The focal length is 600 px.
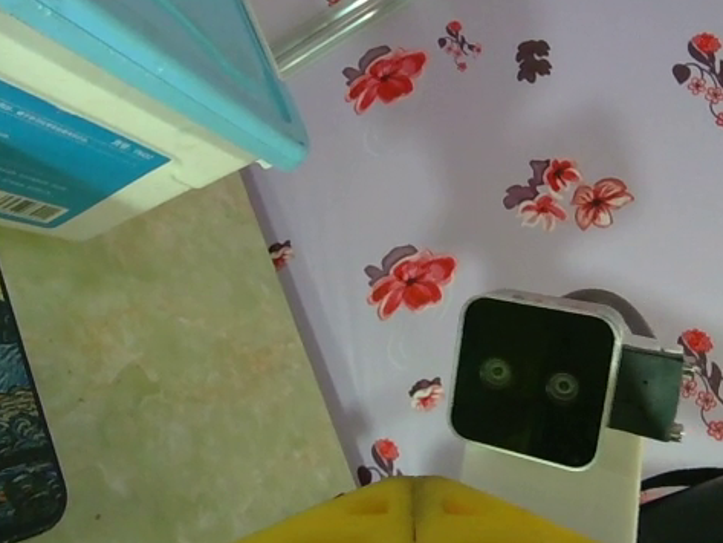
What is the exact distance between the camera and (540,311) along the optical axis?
0.155m

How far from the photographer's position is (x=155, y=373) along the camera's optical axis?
455mm

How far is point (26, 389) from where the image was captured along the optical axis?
24.8cm

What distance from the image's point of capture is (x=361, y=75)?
811 mm

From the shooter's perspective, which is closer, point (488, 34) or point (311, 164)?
point (488, 34)

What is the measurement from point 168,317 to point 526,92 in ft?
1.614

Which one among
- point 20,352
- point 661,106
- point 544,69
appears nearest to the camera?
point 20,352

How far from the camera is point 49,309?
39.7 centimetres

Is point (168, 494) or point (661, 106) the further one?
point (661, 106)

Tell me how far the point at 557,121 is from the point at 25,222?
564 millimetres

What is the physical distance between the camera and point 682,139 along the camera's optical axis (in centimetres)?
64.8

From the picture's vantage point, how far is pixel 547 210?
0.692 meters

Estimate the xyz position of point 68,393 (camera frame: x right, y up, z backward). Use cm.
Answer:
(-17.8, -7.5, -37.7)

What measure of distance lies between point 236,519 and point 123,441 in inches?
4.44

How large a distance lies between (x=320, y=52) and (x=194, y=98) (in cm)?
57.6

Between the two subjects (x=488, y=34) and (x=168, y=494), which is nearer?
(x=168, y=494)

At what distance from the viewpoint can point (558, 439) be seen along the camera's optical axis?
0.153 metres

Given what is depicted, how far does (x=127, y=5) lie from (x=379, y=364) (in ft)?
1.771

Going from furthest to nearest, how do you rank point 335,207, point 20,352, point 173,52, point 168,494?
1. point 335,207
2. point 168,494
3. point 173,52
4. point 20,352

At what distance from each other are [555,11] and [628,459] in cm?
69.9

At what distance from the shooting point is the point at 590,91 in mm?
693

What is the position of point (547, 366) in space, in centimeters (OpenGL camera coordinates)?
(4.9, -2.5, -15.4)

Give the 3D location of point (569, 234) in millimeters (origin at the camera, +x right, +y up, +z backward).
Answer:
(241, 42, -679)
